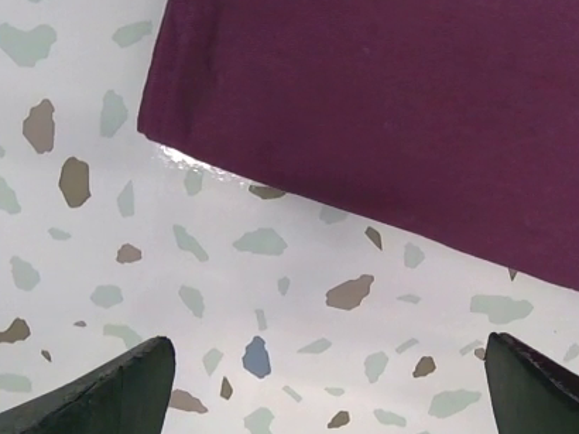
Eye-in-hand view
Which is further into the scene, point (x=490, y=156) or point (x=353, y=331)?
point (x=353, y=331)
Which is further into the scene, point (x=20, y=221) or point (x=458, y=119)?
point (x=20, y=221)
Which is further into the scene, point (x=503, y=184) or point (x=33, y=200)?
point (x=33, y=200)
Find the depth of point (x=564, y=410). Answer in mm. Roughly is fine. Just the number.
88
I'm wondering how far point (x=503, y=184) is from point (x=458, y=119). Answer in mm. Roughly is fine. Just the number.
30
